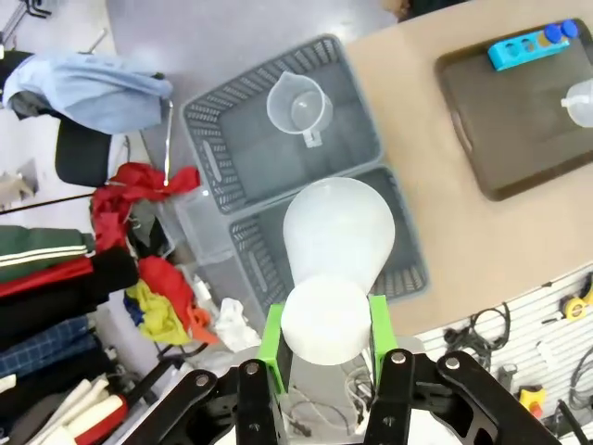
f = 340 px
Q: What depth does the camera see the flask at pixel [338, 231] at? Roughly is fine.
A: approximately 177 mm
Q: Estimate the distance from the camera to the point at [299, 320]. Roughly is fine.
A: approximately 125 mm
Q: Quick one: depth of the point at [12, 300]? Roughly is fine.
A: approximately 865 mm
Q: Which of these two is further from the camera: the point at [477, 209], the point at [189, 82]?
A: the point at [189, 82]
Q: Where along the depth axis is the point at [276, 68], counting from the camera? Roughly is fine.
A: approximately 541 mm
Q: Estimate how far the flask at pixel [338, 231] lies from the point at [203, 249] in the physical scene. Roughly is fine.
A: approximately 1642 mm
